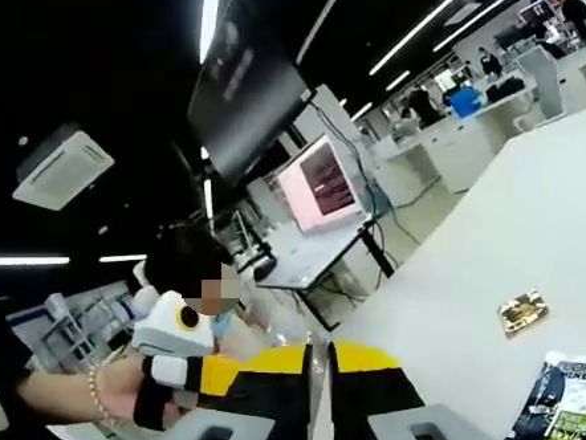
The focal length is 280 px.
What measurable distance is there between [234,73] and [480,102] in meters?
2.43

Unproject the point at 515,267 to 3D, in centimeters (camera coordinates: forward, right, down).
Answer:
(33.7, 34.7, 7.5)

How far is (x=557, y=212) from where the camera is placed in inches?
13.25

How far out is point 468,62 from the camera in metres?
4.19

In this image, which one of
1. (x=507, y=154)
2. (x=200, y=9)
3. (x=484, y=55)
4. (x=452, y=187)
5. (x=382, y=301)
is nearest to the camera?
(x=382, y=301)

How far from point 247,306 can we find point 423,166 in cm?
298.9

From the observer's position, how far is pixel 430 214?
284.0cm

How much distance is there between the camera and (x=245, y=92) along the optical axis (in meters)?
0.67

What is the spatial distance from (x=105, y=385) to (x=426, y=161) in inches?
155.57

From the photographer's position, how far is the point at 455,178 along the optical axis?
2587 mm

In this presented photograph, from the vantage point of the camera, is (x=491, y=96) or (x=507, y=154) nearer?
(x=507, y=154)

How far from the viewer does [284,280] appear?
70.3 centimetres

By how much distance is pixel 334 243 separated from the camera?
0.69m

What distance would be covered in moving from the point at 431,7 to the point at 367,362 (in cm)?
530.4

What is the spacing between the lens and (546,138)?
1.941 feet

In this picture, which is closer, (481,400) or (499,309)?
(481,400)

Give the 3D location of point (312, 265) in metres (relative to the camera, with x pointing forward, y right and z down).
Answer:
(0.653, 0.044, 0.107)

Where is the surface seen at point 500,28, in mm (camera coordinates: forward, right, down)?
(3220, 3743, -3628)

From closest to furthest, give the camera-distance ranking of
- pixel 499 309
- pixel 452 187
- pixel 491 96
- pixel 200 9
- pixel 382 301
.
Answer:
1. pixel 499 309
2. pixel 382 301
3. pixel 200 9
4. pixel 491 96
5. pixel 452 187

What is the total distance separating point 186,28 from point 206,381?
2.70 metres

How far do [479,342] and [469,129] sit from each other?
2466 mm

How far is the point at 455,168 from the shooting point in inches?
99.14

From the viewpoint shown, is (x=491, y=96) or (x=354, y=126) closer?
(x=491, y=96)
